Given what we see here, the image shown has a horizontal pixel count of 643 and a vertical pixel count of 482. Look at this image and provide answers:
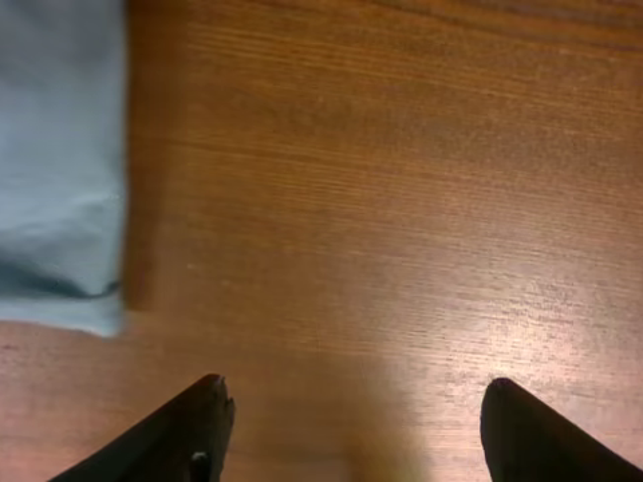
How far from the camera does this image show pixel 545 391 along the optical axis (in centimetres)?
25.8

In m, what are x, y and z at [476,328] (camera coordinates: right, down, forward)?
(0.090, 0.051, 0.246)

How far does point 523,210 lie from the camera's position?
0.224 m

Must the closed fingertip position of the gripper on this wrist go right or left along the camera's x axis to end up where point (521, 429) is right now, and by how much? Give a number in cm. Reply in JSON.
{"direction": "right", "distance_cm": 2.7}

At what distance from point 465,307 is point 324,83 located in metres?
0.143

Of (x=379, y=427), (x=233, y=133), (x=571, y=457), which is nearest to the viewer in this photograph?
(x=571, y=457)

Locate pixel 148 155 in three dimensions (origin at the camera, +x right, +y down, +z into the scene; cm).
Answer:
(-8.5, -4.2, 22.2)

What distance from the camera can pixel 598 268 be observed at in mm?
233

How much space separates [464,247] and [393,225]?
0.135ft

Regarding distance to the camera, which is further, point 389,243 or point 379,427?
point 379,427

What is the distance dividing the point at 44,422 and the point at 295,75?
248 millimetres

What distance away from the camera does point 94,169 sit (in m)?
0.224

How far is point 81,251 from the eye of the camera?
23.6cm

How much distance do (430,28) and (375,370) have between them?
18.6 cm

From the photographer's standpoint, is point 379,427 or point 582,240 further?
point 379,427

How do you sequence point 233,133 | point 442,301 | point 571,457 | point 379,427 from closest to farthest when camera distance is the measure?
point 571,457 → point 233,133 → point 442,301 → point 379,427

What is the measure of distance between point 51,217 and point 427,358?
0.216 m

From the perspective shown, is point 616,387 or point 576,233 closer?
point 576,233

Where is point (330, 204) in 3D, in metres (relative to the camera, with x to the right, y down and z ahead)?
(0.005, -0.019, 0.226)

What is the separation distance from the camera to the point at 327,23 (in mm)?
201

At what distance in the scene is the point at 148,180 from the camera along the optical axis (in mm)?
225

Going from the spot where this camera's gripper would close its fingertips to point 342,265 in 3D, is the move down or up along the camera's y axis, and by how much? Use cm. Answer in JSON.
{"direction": "up", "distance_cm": 2.1}

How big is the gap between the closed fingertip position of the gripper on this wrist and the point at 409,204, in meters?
0.146

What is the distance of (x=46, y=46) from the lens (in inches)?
8.20

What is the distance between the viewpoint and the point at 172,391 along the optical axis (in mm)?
262

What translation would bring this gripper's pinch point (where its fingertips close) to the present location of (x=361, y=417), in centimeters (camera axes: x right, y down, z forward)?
(1.7, 7.3, 17.0)

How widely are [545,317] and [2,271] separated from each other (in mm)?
297
